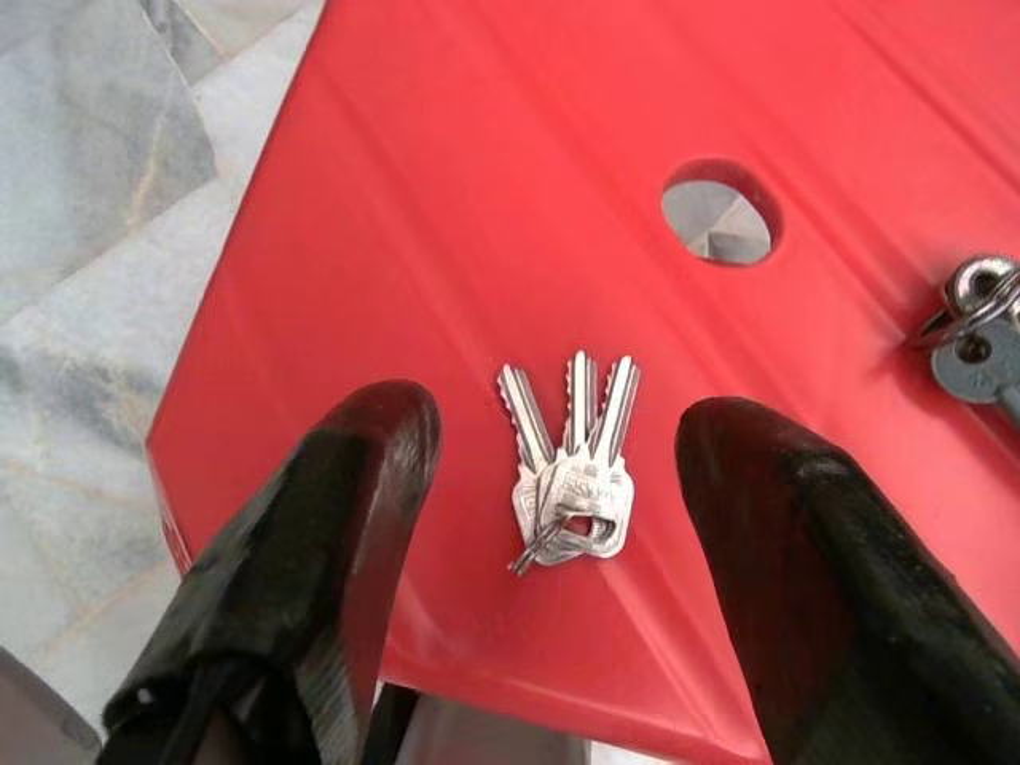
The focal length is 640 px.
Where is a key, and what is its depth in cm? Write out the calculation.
Position in the image: (590, 482)
Endpoints: (576, 548), (617, 363)
Span in the image = √((617 − 576)² + (548 − 363)²) = 189 px
Physical span ≈ 4.5 cm
Depth = focal length × physical span ÷ span in the image = 640 × 4.5 ÷ 189 = 15.2 cm
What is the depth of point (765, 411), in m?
0.090
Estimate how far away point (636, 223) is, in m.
0.169
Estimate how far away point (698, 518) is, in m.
0.099
